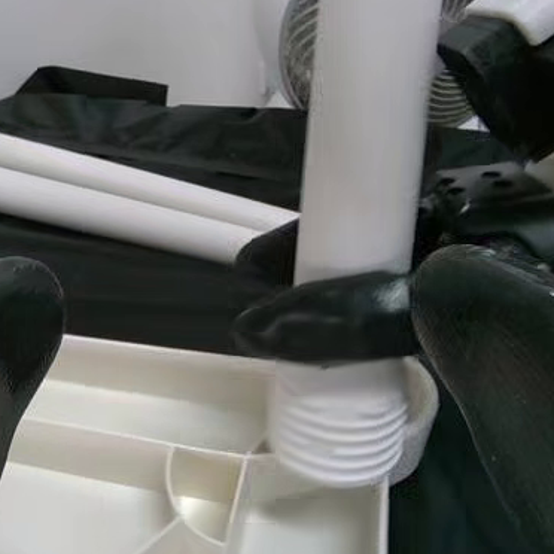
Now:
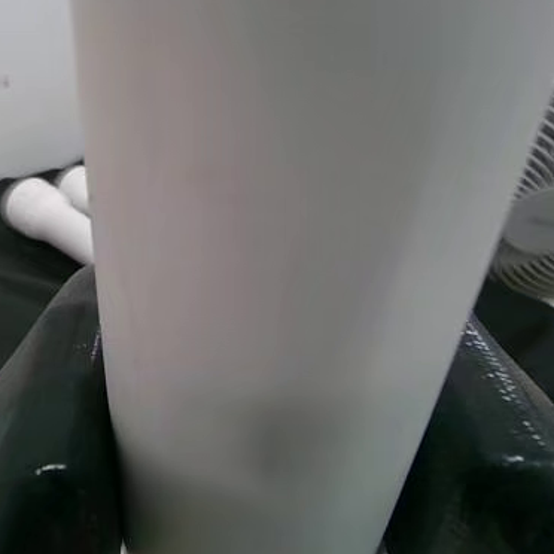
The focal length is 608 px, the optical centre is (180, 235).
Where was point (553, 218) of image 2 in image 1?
hidden
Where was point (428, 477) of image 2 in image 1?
on the gripper
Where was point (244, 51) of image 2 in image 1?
out of view
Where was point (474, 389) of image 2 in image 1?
on the gripper
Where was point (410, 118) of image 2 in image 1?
out of view
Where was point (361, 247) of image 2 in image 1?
out of view
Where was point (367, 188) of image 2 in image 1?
out of view
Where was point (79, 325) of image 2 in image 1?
on the gripper
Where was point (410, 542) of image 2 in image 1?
on the gripper
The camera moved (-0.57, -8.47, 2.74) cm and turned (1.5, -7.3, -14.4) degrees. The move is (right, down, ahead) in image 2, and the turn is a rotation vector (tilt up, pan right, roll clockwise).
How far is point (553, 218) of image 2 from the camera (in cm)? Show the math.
In image 1: hidden, so can't triangulate
Depth by eye ≈ 44.3 cm
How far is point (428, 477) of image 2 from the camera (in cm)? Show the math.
In image 1: it moves with the camera, so can't triangulate
Depth by eye ≈ 6.0 cm
